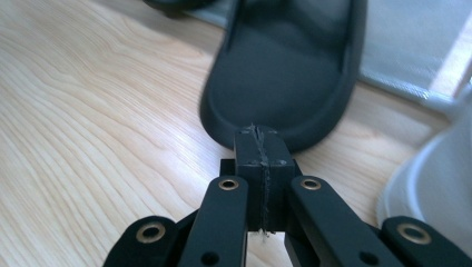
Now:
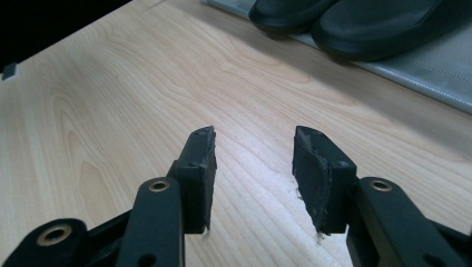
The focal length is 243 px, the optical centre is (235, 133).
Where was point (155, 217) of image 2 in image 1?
on the gripper
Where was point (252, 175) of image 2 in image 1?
[138, 156]
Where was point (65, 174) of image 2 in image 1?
out of view
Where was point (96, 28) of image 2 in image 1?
out of view
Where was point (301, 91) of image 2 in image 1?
[192, 66]
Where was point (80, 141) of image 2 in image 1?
out of view
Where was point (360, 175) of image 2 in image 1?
hidden
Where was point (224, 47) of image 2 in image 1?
[117, 28]
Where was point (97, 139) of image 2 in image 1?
out of view
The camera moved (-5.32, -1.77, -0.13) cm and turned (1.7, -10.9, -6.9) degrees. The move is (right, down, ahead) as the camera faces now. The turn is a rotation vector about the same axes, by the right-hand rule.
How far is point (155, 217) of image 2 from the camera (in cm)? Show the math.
Match in image 1: it moves with the camera, so can't triangulate
Depth by eye ≈ 5.9 cm
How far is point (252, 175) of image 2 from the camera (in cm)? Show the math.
Match in image 1: (138, 156)
Lens distortion: small
Without the rotation = (138, 156) rotated by (-1.7, 10.9, 6.9) degrees = (186, 153)
Parallax in x = 186 - 252 = -66 px
Pixels from centre = 186 - 235 = -49 px
Depth = (focal length · move right - pixels from centre · move ahead) / parallax = (243 · (-5.32) - (-49) · (-0.13)) / (-66) = (-1292.76 - 6.37) / (-66) = -1299.13 / (-66) = 19.7 cm
